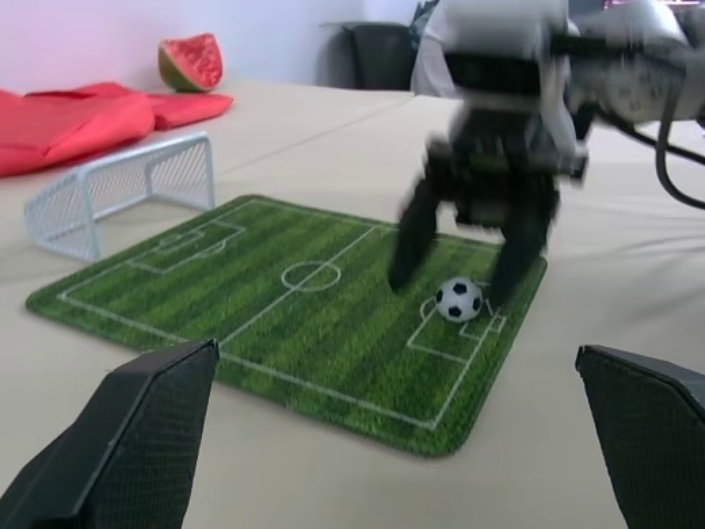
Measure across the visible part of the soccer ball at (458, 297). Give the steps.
Physical span ≈ 2.3 cm
Edge pixels: (458, 277), (458, 322)
Apparent span = 322 − 277 = 45 px
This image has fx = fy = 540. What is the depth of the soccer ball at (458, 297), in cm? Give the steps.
Distance = focal length × physical span / apparent span = 540 × 2.3 / 45 = 27.6 cm
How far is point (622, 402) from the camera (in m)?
0.086
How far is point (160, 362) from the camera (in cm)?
8.0
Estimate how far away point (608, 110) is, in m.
0.291
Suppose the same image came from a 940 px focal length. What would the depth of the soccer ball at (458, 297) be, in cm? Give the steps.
Distance = focal length × physical span / apparent span = 940 × 2.3 / 45 = 48.0 cm
